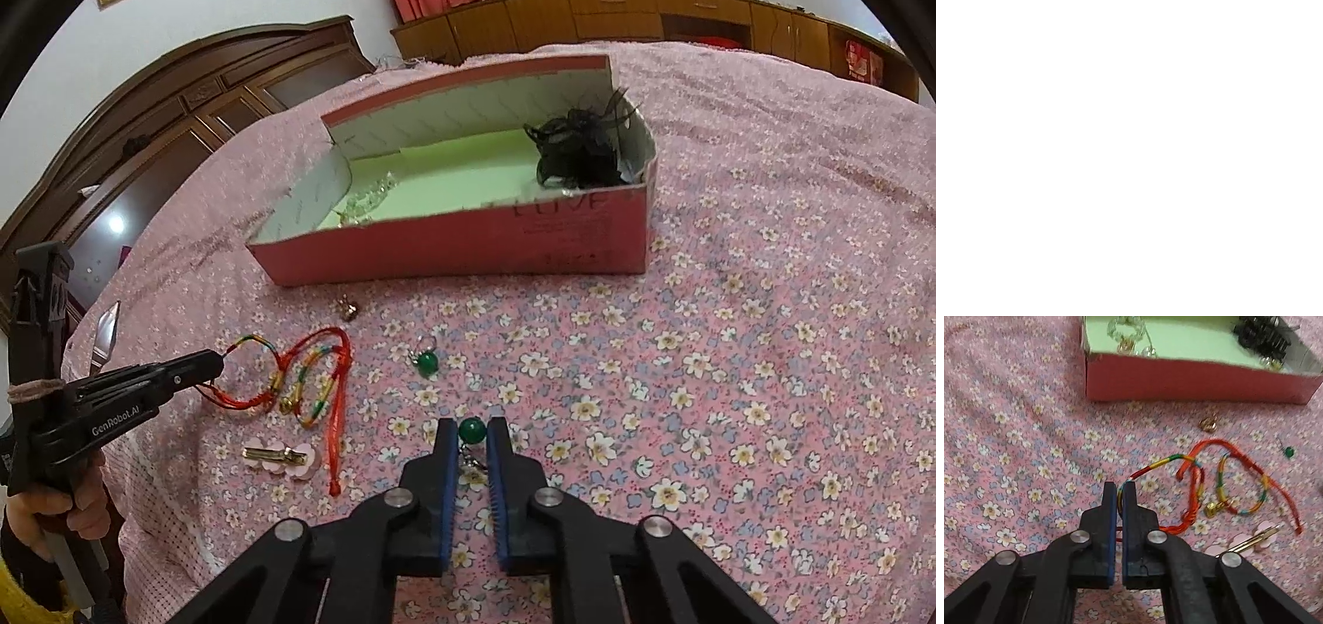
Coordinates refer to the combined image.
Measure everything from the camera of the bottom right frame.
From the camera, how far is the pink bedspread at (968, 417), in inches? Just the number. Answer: 5.9
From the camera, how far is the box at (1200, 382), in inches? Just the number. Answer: 6.8
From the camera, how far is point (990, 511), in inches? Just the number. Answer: 5.0
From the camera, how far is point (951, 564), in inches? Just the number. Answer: 4.2
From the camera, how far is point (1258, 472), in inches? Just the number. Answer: 6.5
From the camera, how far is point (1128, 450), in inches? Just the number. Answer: 6.6
